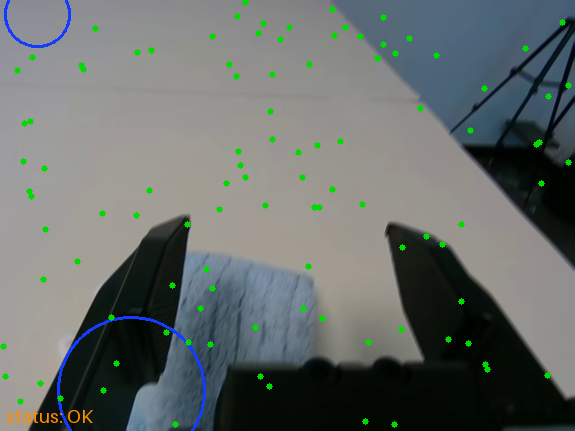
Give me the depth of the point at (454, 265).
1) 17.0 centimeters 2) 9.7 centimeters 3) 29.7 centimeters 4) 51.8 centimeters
2
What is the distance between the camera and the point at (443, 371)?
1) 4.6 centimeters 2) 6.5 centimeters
2
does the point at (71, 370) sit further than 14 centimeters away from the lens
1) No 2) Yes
1
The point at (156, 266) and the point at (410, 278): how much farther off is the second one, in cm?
2.2 centimeters
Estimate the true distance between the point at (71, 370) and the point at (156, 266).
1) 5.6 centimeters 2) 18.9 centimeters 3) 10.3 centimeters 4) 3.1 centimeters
4
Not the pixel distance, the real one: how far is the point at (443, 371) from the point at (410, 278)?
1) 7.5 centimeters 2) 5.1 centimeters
2
